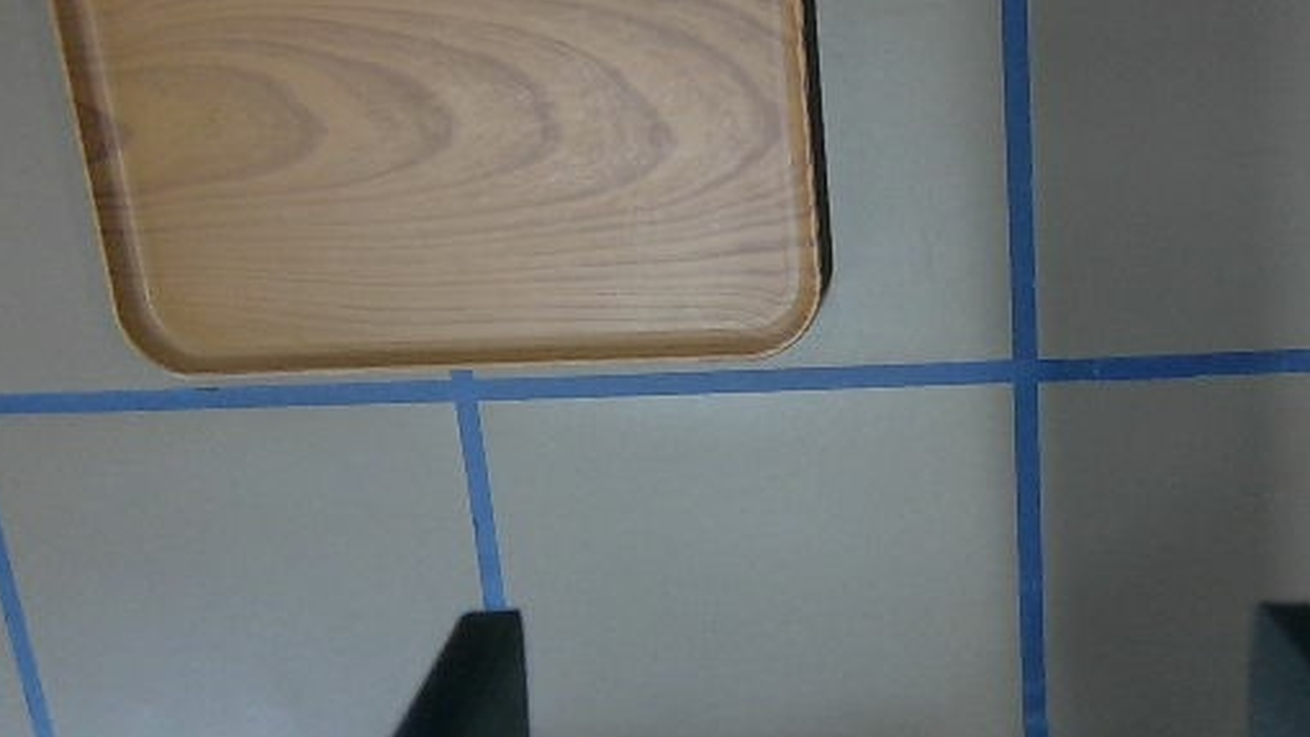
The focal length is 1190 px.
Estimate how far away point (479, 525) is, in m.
0.53
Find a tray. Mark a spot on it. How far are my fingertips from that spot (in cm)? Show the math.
Where the fingertips would meet: pixel (880, 637), depth ~ 16.0 cm
Tray: pixel (440, 91), depth ~ 48.3 cm
Forward = object depth - fingertip depth = 48.3 - 16.0 = 32.3 cm
Right of the fingertips ~ -15.3 cm
Down from the fingertips ~ -10.6 cm
Total distance = sqrt(forward**2 + right**2 + down**2) = sqrt(32.3**2 + (-15.3)**2 + (-10.6)**2) = 37.3 cm
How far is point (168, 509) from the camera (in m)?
0.55
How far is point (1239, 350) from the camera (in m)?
0.48
